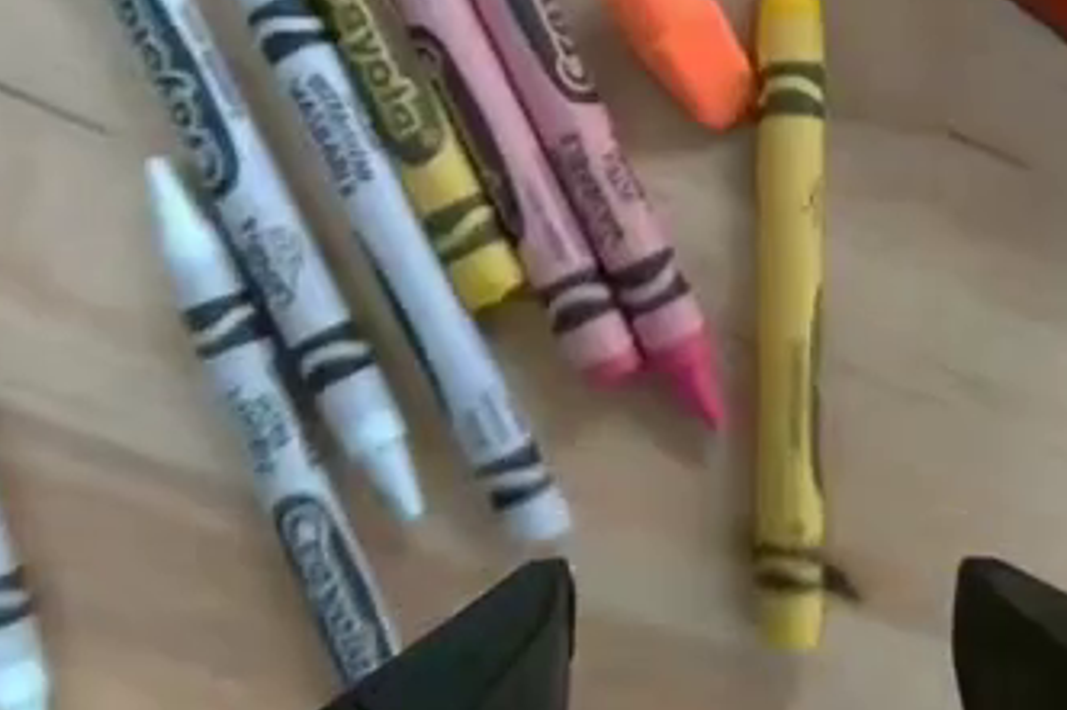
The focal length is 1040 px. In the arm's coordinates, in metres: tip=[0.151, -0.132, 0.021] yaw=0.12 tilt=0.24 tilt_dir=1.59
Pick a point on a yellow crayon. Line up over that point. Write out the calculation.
Yellow crayon: pixel (792, 573)
Going straight down, the gripper lands at: (753, 535)
Gap right in the image ≈ 0.005 m
Gap up in the image ≈ -0.005 m
Image right, in the arm's axes = (cos(yaw), sin(yaw)) = (cos(0.12), sin(0.12)) = (0.993, 0.120)
Image up, in the arm's axes = (-sin(yaw), cos(yaw)) = (-0.120, 0.993)
Move = gap right · image right + gap up · image up = 0.005 · (0.993, 0.120) + (-0.005) · (-0.120, 0.993) = (0.006, -0.004) m
Target = tip + move = (0.151, -0.132) + (0.006, -0.004) = (0.157, -0.136) m
Length of the move = √(0.006² + (-0.004)²) = 0.007 m
Lined up before moving (within 0.02 m)? 0.007 < 0.02, so yes
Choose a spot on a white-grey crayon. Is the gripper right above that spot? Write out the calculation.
White-grey crayon: pixel (220, 310)
Going straight down, the gripper lands at: (753, 535)
Gap right in the image ≈ -0.066 m
Gap up in the image ≈ 0.030 m
Image right, in the arm's axes = (cos(yaw), sin(yaw)) = (cos(0.12), sin(0.12)) = (0.993, 0.120)
Image up, in the arm's axes = (-sin(yaw), cos(yaw)) = (-0.120, 0.993)
Move = gap right · image right + gap up · image up = -0.066 · (0.993, 0.120) + 0.030 · (-0.120, 0.993) = (-0.069, 0.022) m
Target = tip + move = (0.151, -0.132) + (-0.069, 0.022) = (0.082, -0.110) m
Length of the move = √((-0.069)² + 0.022²) = 0.072 m
Lined up (within 0.02 m)? 0.072 ≥ 0.02, so no
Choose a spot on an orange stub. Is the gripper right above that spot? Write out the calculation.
Orange stub: pixel (670, 17)
Going straight down, the gripper lands at: (753, 535)
Gap right in the image ≈ -0.011 m
Gap up in the image ≈ 0.065 m
Image right, in the arm's axes = (cos(yaw), sin(yaw)) = (cos(0.12), sin(0.12)) = (0.993, 0.120)
Image up, in the arm's axes = (-sin(yaw), cos(yaw)) = (-0.120, 0.993)
Move = gap right · image right + gap up · image up = -0.011 · (0.993, 0.120) + 0.065 · (-0.120, 0.993) = (-0.019, 0.063) m
Target = tip + move = (0.151, -0.132) + (-0.019, 0.063) = (0.132, -0.069) m
Length of the move = √((-0.019)² + 0.063²) = 0.066 m
Lined up (within 0.02 m)? 0.066 ≥ 0.02, so no
